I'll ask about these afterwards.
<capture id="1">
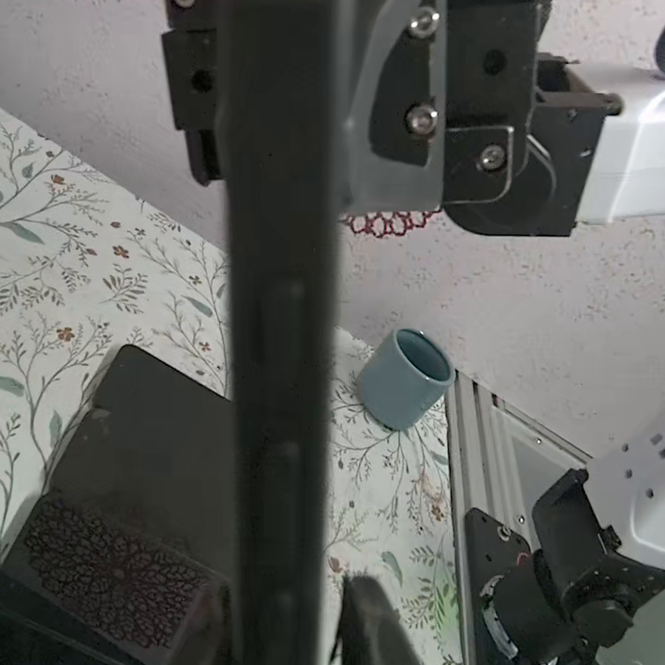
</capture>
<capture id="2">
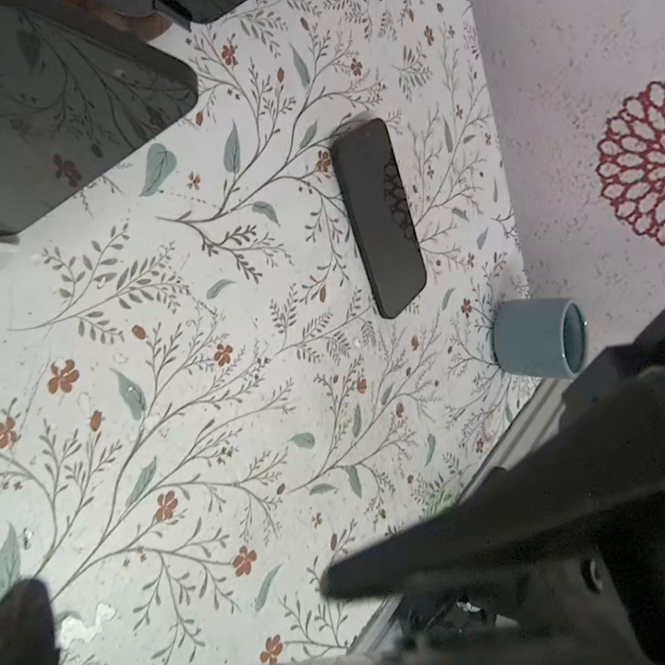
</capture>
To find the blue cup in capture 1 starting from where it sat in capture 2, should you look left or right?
left
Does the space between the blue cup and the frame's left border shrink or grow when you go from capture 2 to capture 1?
shrink
